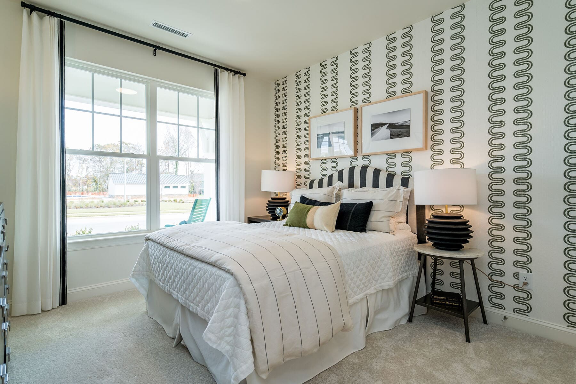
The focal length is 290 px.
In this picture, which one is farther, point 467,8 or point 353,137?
point 353,137

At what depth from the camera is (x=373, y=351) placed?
1.93 metres

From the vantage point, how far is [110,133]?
3.20 m

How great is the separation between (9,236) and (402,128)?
3761 mm

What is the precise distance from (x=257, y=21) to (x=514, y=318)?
11.2 feet

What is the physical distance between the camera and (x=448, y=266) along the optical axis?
268 centimetres

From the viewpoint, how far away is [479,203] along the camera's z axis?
98.3 inches

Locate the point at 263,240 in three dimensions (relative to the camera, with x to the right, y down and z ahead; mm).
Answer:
(-150, 303, 1825)

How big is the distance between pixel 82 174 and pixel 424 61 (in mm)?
3598

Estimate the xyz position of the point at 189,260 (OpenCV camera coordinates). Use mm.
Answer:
(-615, 431, 1836)

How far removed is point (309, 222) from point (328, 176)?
0.95 meters

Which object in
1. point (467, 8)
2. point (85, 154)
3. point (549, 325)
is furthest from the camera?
point (85, 154)

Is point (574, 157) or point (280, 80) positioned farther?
point (280, 80)

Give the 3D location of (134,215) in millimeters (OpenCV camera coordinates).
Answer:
(-1755, 273, 3369)

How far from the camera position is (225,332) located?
1361 millimetres

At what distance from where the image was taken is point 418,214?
2750 millimetres

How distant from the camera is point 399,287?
95.2 inches

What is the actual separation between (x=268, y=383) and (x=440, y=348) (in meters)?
1.23

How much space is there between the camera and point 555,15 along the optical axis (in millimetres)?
2131

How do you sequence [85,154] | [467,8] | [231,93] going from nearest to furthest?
[467,8] → [85,154] → [231,93]

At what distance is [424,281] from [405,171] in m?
1.06

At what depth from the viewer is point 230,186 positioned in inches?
156

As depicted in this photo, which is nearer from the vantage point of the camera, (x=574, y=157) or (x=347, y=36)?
(x=574, y=157)
